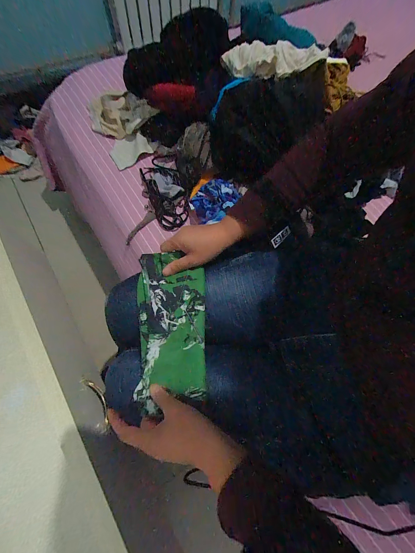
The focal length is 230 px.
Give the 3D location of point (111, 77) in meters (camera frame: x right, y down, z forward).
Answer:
(-0.317, -0.660, 0.776)

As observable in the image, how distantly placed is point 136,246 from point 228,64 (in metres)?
0.454

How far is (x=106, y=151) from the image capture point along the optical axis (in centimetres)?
63.7

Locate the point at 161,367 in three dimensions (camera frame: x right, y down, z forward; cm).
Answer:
(-6.7, 13.2, 34.0)

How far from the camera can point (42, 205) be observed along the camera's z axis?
3.894 ft

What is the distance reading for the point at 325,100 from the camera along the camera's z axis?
0.484m

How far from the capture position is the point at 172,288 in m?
0.375

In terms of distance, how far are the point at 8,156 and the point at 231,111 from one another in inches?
47.33

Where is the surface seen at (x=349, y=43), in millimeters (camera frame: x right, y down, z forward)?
(439, -723, 725)

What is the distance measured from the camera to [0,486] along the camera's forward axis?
0.457 m

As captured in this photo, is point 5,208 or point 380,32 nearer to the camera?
point 380,32

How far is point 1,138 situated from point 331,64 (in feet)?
4.635

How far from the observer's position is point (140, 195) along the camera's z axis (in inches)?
22.95

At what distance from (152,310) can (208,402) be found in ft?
0.507

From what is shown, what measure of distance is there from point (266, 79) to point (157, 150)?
0.301 metres

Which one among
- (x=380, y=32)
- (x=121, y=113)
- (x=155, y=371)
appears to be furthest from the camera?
(x=380, y=32)

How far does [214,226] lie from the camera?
37.8 cm

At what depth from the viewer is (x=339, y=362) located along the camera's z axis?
0.328m

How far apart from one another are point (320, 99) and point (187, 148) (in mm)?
290

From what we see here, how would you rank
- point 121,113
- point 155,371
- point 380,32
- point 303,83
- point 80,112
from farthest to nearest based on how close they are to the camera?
point 380,32, point 80,112, point 121,113, point 303,83, point 155,371

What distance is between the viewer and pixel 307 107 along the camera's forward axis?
0.482m

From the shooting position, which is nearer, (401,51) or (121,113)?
(121,113)

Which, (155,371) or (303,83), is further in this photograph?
(303,83)
